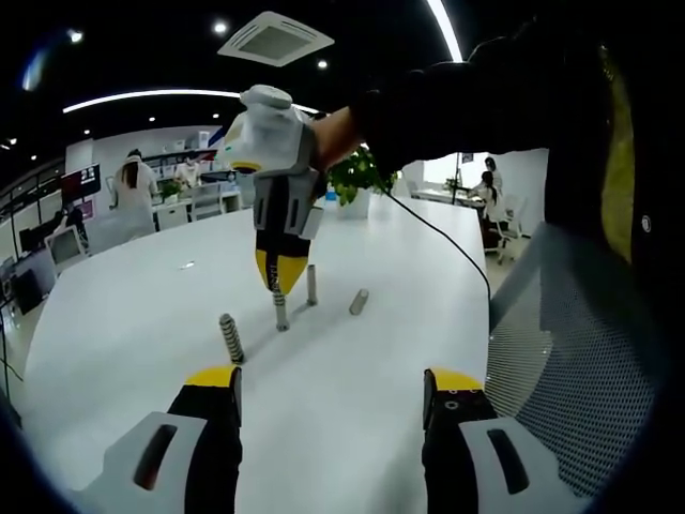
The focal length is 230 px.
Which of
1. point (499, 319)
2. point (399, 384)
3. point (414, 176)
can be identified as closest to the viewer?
point (399, 384)

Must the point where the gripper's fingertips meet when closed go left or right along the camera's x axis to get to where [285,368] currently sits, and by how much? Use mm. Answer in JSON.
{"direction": "left", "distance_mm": 57}

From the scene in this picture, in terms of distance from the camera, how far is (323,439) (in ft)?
0.454

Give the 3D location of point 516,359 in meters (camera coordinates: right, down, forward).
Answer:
(0.206, 0.109, 0.185)

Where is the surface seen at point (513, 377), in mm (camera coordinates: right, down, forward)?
(189, 121, 167)

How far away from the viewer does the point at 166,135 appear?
3.459m

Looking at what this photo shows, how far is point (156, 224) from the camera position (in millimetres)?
2039

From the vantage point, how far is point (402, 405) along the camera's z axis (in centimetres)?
16.8

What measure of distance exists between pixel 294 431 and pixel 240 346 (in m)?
0.104

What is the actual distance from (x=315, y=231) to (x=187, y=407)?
0.607ft

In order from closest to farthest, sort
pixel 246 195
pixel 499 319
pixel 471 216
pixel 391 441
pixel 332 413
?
pixel 391 441, pixel 332 413, pixel 499 319, pixel 471 216, pixel 246 195

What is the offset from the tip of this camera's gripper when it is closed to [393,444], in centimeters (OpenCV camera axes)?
(3.9, 8.1, 1.6)

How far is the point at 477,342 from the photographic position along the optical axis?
23.5 cm

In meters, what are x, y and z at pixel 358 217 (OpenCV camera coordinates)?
(0.079, -0.189, 0.894)

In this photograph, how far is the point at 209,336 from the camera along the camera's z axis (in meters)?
0.242

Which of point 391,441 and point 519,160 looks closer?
point 391,441

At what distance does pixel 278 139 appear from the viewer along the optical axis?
0.517ft

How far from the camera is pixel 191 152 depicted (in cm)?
401.0

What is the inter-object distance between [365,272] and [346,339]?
19.4cm

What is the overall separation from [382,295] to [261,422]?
0.257 meters

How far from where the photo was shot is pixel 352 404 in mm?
172

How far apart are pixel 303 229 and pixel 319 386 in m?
0.149

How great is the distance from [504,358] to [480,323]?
2.90 inches

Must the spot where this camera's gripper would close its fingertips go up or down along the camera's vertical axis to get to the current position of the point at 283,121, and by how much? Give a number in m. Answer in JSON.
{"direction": "up", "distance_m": 0.171}

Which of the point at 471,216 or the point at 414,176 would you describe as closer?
the point at 471,216

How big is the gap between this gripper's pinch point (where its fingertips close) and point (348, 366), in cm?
10.9
